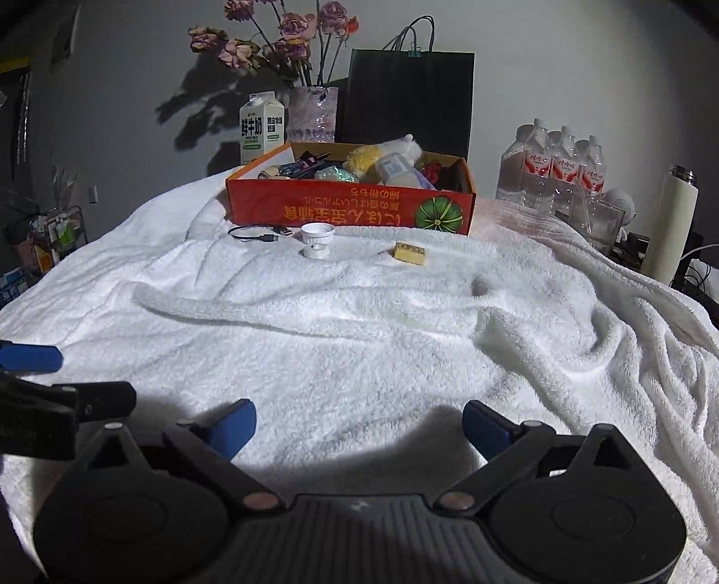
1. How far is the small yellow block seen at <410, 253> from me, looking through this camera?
33.0 centimeters
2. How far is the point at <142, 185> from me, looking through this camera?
99.9 centimeters
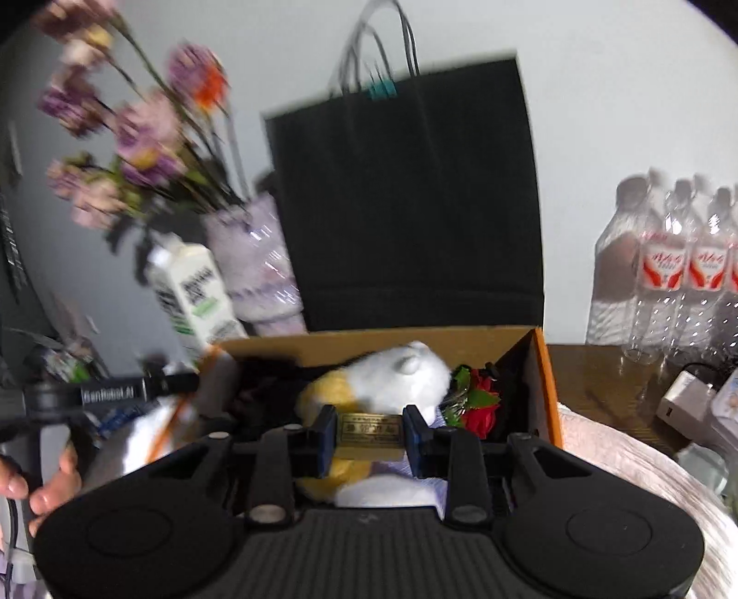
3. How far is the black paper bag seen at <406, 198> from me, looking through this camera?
28.3 centimeters
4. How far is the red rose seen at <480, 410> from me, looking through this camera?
22.7 centimeters
